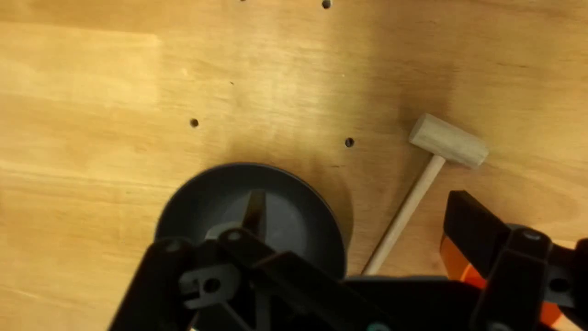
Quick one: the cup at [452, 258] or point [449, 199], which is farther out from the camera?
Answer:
the cup at [452, 258]
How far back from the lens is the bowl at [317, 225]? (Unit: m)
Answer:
0.327 metres
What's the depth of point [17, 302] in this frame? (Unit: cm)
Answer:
41.2 centimetres
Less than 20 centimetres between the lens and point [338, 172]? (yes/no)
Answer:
no
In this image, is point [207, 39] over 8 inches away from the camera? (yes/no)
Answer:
yes
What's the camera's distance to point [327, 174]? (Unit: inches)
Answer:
13.4 inches
